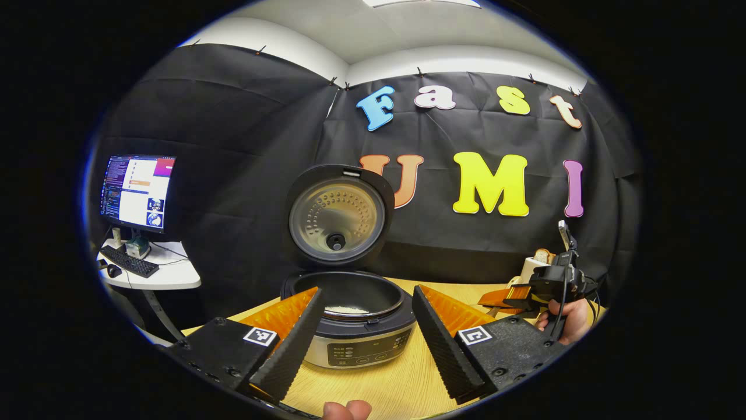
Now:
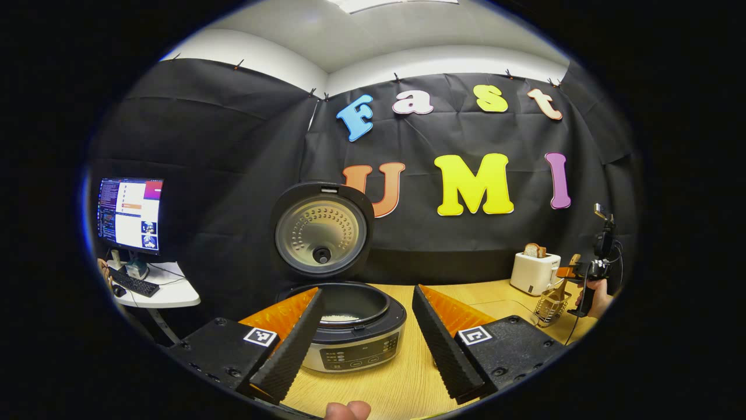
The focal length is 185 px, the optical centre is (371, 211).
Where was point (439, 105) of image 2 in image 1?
[461, 102]
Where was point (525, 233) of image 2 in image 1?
[538, 238]
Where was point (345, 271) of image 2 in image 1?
[358, 260]
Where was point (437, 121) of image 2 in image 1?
[459, 117]
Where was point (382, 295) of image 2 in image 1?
[396, 289]
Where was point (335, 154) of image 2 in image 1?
[353, 142]
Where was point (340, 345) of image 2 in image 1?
[348, 340]
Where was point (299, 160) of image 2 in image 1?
[315, 147]
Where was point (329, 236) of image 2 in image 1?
[346, 222]
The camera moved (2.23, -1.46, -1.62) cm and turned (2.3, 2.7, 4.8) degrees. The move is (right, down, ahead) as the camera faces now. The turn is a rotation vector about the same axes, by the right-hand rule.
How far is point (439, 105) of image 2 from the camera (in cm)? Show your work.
In image 1: (461, 102)
Lens distortion: too large to triangulate
Estimated depth ≈ 74.6 cm
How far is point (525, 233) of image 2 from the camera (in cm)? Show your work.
In image 1: (538, 238)
Lens distortion: too large to triangulate
Estimated depth ≈ 55.9 cm
